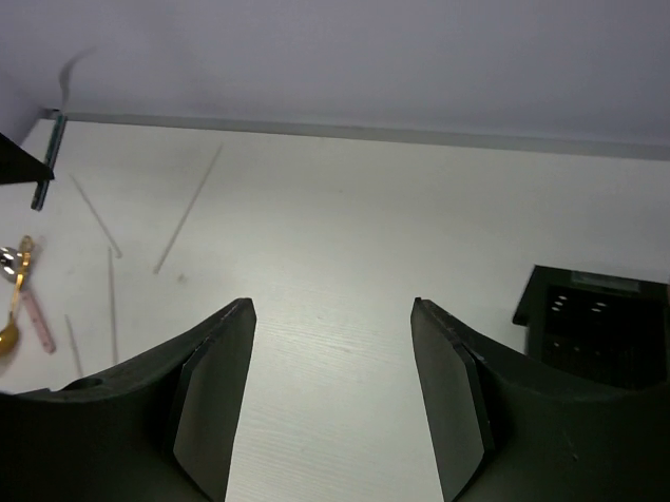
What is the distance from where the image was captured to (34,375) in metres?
0.53

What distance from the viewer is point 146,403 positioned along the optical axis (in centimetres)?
6.7

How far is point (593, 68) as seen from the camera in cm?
44.0

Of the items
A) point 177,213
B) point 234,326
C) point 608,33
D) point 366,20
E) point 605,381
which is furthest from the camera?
point 177,213

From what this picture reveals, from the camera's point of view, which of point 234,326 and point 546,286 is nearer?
point 234,326

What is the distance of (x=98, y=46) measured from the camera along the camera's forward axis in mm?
624

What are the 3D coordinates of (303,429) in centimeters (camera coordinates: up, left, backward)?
(-18.5, 3.3, -43.0)

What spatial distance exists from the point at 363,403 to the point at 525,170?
34.1 cm

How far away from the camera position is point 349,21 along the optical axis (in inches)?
18.53

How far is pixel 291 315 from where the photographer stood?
49.3 cm

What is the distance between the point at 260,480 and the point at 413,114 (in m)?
0.48

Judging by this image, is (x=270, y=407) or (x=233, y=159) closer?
(x=270, y=407)

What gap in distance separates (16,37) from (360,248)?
2.178 feet

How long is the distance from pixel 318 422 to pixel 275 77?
45.3 cm

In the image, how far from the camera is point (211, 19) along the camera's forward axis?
52.1 cm

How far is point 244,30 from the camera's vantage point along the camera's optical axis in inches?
20.55

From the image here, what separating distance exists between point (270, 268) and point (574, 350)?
1.129ft

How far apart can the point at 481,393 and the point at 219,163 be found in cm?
61.8

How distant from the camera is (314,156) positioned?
1.975 ft

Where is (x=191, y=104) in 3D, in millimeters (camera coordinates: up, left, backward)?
(244, 240, -688)

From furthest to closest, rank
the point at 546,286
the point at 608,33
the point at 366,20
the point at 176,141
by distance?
the point at 176,141
the point at 366,20
the point at 608,33
the point at 546,286

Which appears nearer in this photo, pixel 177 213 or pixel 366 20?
pixel 366 20

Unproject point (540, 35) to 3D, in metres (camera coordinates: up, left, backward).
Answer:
(0.222, -0.212, -0.424)
